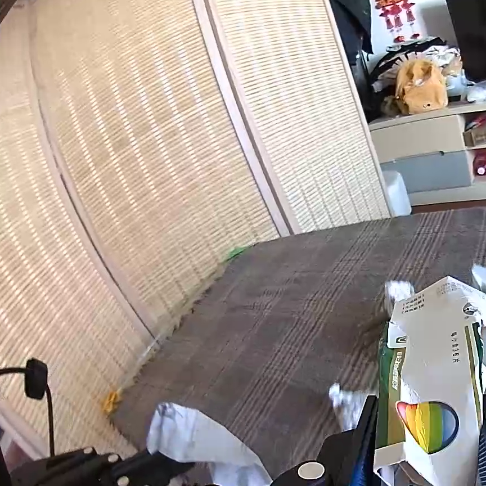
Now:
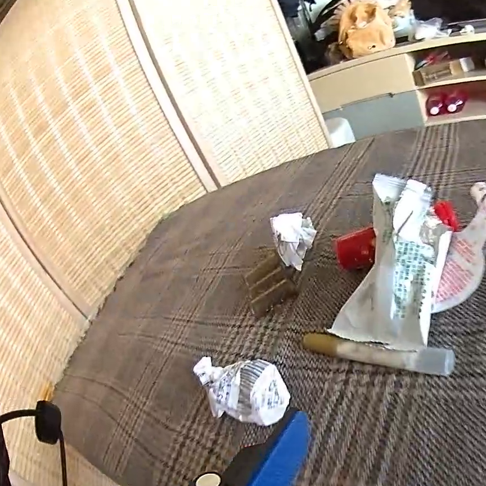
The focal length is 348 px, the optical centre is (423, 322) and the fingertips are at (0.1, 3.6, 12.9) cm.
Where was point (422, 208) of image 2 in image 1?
out of view
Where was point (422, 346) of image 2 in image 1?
out of view
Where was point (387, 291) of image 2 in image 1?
out of view
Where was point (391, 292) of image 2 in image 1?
out of view
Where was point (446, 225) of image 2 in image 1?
out of view
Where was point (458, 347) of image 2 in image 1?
out of view
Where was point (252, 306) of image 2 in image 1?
[368, 349]
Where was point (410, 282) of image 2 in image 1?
out of view
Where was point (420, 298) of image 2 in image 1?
out of view
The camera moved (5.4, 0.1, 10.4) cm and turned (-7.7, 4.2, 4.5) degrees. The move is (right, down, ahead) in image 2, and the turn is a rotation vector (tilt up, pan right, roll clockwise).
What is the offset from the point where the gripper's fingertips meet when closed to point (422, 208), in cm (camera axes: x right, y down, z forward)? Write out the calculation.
Same point in image 1: out of view, so can't triangulate
Depth by eye ~ 21.6 cm
Right of the camera ~ -0.1 cm
Down from the camera ~ -7.4 cm
Offset = (right, down, depth) - fingertips = (-0.1, -7.4, 21.6) - (0.1, 3.6, 12.9) = (-0.2, -11.0, 8.7) cm
Between the fingers? no
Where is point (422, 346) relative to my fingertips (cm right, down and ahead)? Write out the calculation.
Same point in image 1: out of view, so can't triangulate
Depth by eye ~ 18.7 cm
Right of the camera = (x - centre x) * depth / focal length = (422 - 423) * 18.7 / 348 = -0.1 cm
Down from the camera = (y - centre y) * depth / focal length = (346 - 322) * 18.7 / 348 = 1.3 cm
Offset = (right, down, depth) - fingertips = (-0.1, 1.3, 18.7) - (0.1, 3.6, 12.9) = (-0.2, -2.3, 5.8) cm
Between the fingers? no
